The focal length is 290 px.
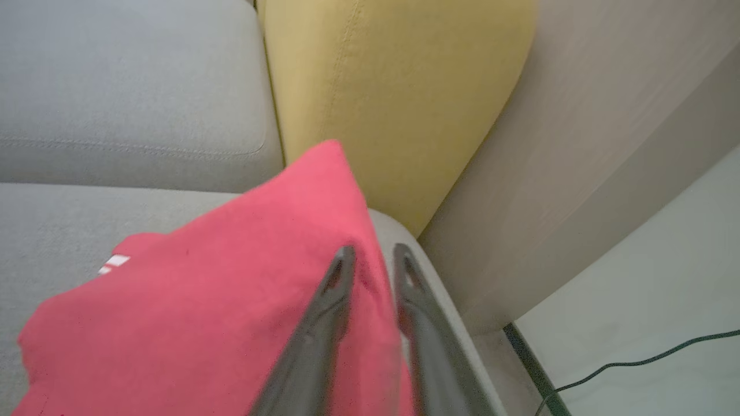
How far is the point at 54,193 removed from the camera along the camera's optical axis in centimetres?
26.2

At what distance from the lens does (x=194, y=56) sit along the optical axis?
1.877 ft

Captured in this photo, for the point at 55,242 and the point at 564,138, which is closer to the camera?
the point at 55,242

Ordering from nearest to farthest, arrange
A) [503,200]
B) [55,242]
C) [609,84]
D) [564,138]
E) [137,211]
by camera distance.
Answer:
1. [55,242]
2. [137,211]
3. [609,84]
4. [564,138]
5. [503,200]

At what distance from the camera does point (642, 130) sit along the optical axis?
30.1cm

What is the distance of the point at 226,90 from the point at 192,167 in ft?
0.712

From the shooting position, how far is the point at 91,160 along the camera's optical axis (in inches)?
13.84

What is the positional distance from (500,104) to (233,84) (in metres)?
0.499

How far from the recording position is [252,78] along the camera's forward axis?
24.42 inches

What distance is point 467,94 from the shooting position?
0.397 metres

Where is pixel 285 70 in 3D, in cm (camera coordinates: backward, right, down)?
(-54.4, -16.4, -30.9)

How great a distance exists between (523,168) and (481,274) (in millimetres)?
190

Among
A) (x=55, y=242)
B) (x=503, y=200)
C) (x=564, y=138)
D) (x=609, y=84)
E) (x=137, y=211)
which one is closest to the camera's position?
(x=55, y=242)

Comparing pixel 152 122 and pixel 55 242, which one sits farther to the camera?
pixel 152 122

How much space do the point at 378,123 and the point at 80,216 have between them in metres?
0.339

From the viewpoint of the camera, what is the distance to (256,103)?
1.821ft

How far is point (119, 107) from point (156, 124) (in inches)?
2.28

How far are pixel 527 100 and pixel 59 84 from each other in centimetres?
68.2

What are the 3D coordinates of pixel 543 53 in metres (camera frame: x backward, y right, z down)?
(-0.398, 0.247, -0.254)

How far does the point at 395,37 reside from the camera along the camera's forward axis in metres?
0.325

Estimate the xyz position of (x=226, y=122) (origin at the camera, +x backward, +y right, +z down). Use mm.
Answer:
(-470, -239, -180)

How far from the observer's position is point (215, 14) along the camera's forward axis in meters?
0.827

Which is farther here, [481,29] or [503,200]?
[503,200]
